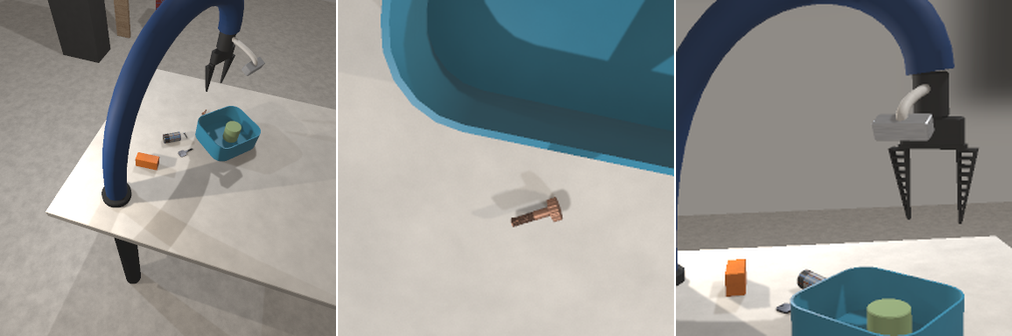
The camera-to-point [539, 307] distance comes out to 33 cm.
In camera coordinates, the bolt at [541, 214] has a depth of 29 cm.
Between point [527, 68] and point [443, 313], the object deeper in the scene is point [443, 313].
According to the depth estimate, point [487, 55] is 27 cm from the camera.
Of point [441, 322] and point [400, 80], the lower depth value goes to point [400, 80].
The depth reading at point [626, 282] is 32 cm.
